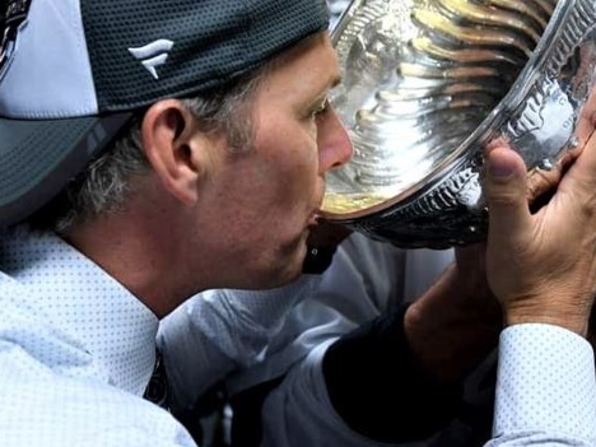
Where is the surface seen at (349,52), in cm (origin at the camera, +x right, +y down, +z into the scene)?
(4, -15, 100)

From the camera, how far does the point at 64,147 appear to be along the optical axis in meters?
0.70

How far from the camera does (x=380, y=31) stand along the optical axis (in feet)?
3.31

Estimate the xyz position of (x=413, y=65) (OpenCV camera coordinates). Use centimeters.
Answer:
(10, -14, 101)

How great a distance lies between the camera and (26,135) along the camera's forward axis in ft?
2.37

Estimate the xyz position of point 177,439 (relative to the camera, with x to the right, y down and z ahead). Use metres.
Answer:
(-0.07, 0.12, 0.66)

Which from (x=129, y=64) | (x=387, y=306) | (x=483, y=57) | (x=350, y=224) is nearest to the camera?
(x=129, y=64)

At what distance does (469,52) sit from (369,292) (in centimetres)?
32

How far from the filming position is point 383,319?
1.08 m

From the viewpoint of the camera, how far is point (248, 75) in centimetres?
71

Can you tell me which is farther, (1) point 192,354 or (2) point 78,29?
(1) point 192,354

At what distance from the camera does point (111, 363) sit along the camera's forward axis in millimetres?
749

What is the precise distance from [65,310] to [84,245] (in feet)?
0.16

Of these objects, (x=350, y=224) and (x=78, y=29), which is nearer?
(x=78, y=29)

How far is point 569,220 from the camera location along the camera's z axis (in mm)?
768

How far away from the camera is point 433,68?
101 cm

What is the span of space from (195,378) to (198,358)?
22 millimetres

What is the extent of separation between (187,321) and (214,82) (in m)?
0.43

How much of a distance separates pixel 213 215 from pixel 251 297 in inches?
13.4

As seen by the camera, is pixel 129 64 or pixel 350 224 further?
pixel 350 224

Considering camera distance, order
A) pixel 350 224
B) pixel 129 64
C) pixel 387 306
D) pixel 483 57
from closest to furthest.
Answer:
pixel 129 64, pixel 350 224, pixel 483 57, pixel 387 306

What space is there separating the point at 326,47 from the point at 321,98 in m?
0.03

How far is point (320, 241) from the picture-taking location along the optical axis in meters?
1.06
